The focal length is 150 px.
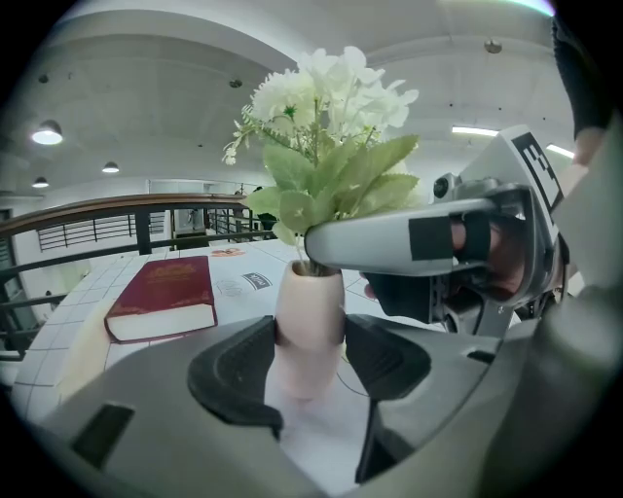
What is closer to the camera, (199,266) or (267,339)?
(267,339)

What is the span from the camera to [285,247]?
0.64 metres

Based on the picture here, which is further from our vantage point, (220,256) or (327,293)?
(220,256)

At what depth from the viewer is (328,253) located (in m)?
0.07

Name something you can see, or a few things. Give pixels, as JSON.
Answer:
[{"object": "ceiling lamp", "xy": [47, 133]}, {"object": "dark railing", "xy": [98, 210]}]

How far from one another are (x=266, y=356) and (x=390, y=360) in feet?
0.23

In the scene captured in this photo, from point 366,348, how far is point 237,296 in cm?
26.0

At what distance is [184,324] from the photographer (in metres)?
0.14

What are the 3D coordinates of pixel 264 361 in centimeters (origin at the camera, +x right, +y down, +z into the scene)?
(-2.9, 7.0, 7.4)

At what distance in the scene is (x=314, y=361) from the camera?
83mm

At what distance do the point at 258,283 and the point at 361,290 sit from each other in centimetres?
23.4

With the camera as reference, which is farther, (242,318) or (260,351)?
(242,318)

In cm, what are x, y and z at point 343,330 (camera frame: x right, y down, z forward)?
(2.1, 5.5, 8.9)

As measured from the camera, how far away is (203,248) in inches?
20.69

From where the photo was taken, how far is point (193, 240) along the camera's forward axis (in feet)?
2.25

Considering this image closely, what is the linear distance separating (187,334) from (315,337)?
0.19m

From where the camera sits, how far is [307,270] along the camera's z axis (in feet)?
0.30

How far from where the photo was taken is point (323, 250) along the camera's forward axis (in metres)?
0.07
